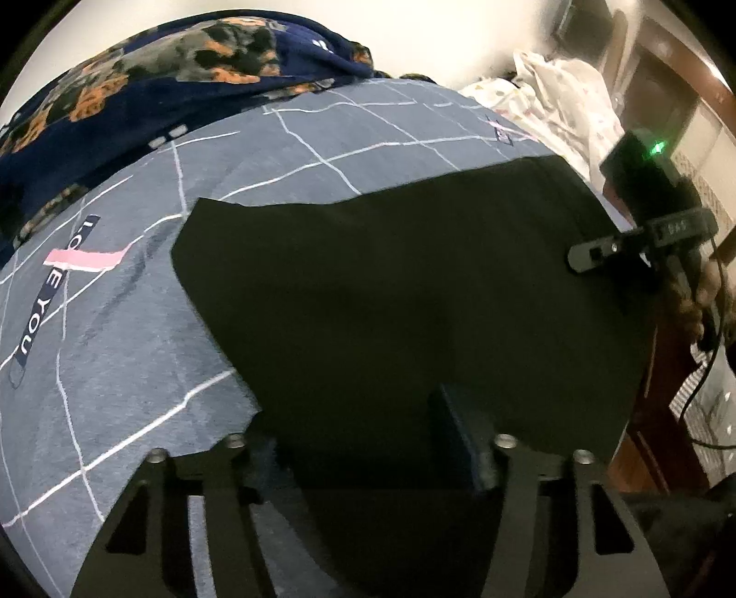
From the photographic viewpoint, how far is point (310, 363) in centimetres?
11.2

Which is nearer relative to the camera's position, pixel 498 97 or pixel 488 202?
pixel 488 202

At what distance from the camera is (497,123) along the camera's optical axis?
1.329 ft

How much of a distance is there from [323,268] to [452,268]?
0.069 metres

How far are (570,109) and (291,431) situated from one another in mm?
1093

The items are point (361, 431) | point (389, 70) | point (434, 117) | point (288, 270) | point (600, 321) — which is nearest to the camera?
point (361, 431)

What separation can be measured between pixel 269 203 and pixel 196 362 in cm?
12.2

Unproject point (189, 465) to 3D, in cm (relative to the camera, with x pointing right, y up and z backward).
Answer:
(-5.4, -4.6, -6.2)

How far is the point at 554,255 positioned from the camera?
0.170 meters

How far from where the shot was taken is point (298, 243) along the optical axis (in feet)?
0.442

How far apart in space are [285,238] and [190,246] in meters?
0.056

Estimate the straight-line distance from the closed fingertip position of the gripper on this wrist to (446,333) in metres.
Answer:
0.044

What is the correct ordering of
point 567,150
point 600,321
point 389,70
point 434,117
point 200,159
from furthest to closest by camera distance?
point 567,150 → point 389,70 → point 434,117 → point 200,159 → point 600,321

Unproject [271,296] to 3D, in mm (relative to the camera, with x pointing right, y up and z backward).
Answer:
(-44, 6, -121)

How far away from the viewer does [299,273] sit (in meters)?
0.127

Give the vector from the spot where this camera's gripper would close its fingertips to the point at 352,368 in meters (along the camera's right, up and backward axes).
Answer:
(-0.007, 0.011, 0.017)

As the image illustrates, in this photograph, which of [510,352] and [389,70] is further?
[389,70]

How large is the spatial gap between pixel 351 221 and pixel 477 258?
0.248 feet

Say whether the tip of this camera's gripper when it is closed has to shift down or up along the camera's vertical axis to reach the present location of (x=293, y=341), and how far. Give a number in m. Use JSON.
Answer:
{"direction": "up", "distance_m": 0.022}

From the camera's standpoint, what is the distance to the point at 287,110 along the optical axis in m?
0.274

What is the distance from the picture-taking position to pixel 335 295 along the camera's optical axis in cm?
12.6

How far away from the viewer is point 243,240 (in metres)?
0.131

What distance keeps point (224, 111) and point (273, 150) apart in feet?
0.433

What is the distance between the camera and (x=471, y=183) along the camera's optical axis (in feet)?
0.616

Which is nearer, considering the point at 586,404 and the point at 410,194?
the point at 586,404

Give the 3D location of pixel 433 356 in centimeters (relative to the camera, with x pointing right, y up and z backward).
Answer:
(2.9, -2.1, -12.4)

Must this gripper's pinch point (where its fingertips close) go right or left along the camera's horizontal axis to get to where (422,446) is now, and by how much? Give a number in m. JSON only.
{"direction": "right", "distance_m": 0.021}
